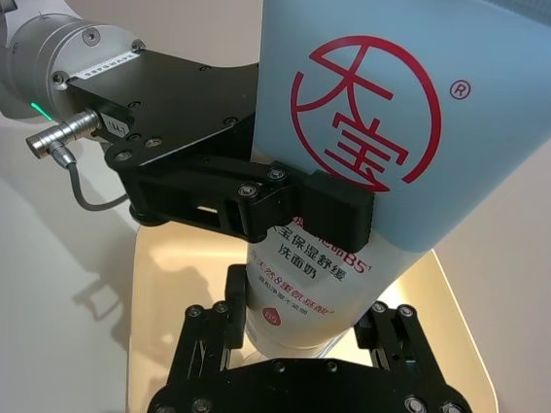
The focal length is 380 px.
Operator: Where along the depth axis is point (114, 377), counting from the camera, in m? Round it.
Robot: Looks like 0.34 m.
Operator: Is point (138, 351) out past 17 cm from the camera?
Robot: Yes
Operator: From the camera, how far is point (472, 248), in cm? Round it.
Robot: About 42 cm.
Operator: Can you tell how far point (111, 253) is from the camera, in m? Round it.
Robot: Maybe 0.40 m.
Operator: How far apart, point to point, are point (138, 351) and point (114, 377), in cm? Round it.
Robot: That's roughly 3 cm.
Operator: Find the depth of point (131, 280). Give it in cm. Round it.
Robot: Approximately 39 cm.
